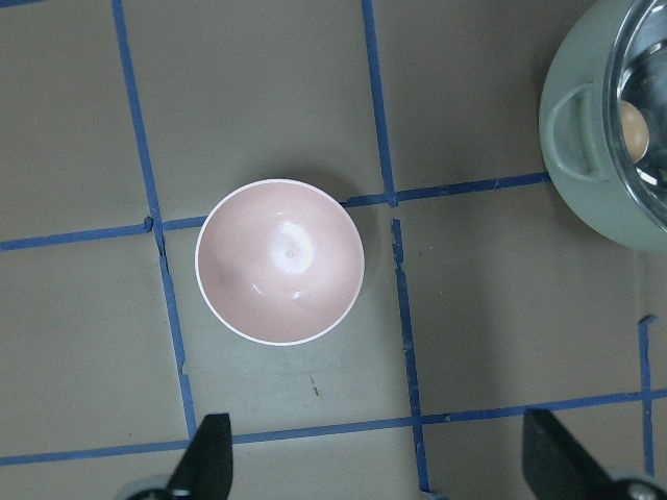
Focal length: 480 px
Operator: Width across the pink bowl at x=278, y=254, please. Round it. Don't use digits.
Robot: Fifteen centimetres.
